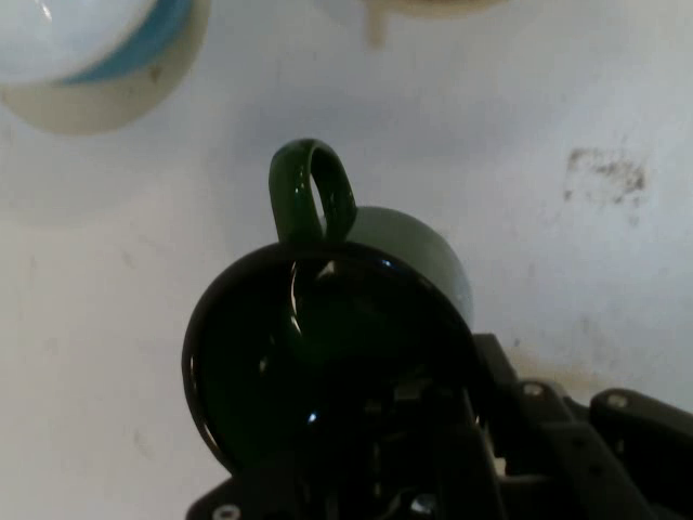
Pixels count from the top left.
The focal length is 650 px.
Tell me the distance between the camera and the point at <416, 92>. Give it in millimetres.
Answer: 320 mm
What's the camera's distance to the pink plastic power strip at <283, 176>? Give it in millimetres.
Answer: no pink plastic power strip visible
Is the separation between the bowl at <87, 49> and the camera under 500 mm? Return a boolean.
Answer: true
